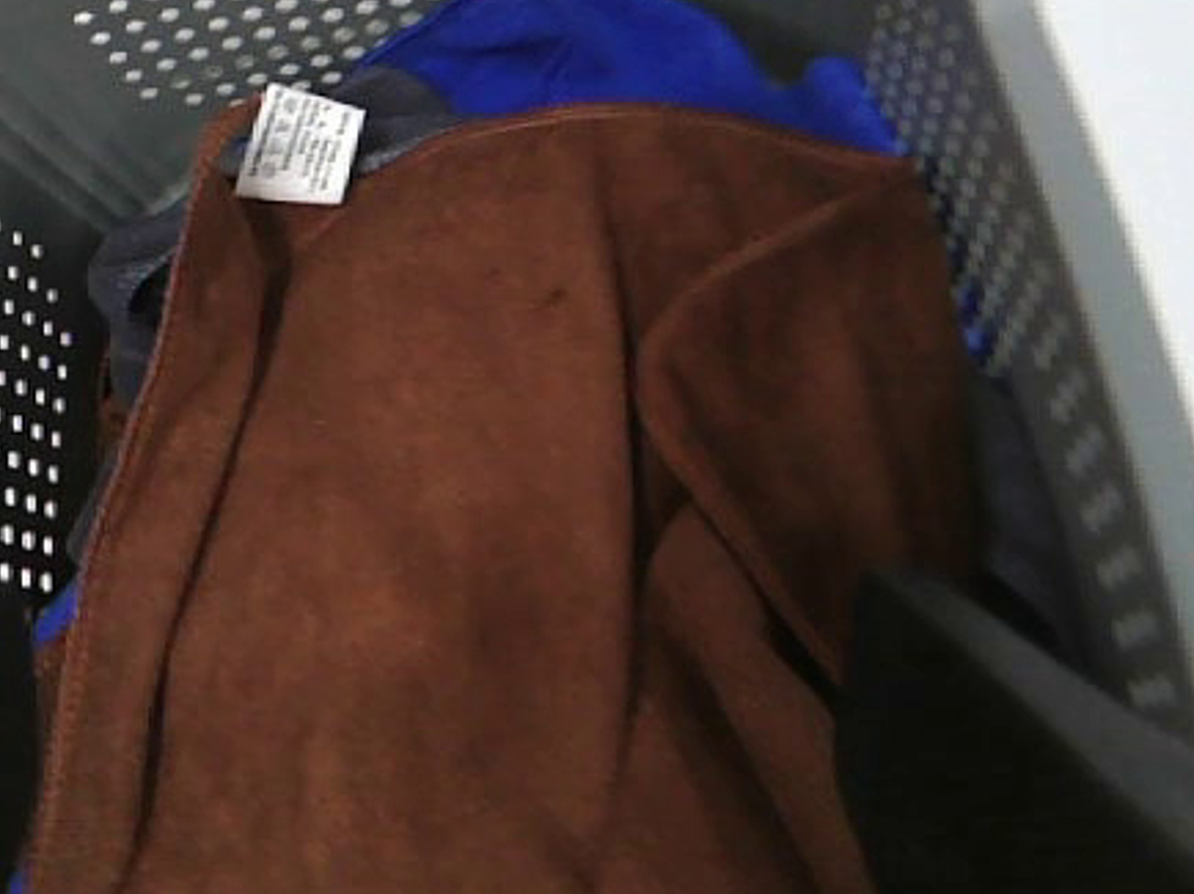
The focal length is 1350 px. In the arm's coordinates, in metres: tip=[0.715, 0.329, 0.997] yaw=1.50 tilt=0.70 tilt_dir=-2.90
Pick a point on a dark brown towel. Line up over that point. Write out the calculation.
Dark brown towel: pixel (496, 625)
Going straight down, the gripper lands at: (610, 706)
Gap right in the image ≈ -0.023 m
Gap up in the image ≈ 0.015 m
Image right, in the arm's axes = (cos(yaw), sin(yaw)) = (cos(1.50), sin(1.50)) = (0.071, 0.997)
Image up, in the arm's axes = (-sin(yaw), cos(yaw)) = (-0.997, 0.071)
Move = gap right × image right + gap up × image up = -0.023 × (0.071, 0.997) + 0.015 × (-0.997, 0.071) = (-0.017, -0.022) m
Goal = tip + move = (0.715, 0.329) + (-0.017, -0.022) = (0.698, 0.307) m
Length of the move = √((-0.017)² + (-0.022)²) = 0.028 m
Lined up before the move (within 0.02 m)? 0.028 ≥ 0.02, so no
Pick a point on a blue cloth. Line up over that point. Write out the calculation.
Blue cloth: pixel (551, 34)
Going straight down, the gripper lands at: (610, 706)
Gap right in the image ≈ -0.019 m
Gap up in the image ≈ 0.179 m
Image right, in the arm's axes = (cos(yaw), sin(yaw)) = (cos(1.50), sin(1.50)) = (0.071, 0.997)
Image up, in the arm's axes = (-sin(yaw), cos(yaw)) = (-0.997, 0.071)
Move = gap right × image right + gap up × image up = -0.019 × (0.071, 0.997) + 0.179 × (-0.997, 0.071) = (-0.180, -0.006) m
Goal = tip + move = (0.715, 0.329) + (-0.180, -0.006) = (0.535, 0.323) m
Length of the move = √((-0.180)² + (-0.006)²) = 0.180 m
Lined up before the move (within 0.02 m)? 0.180 ≥ 0.02, so no
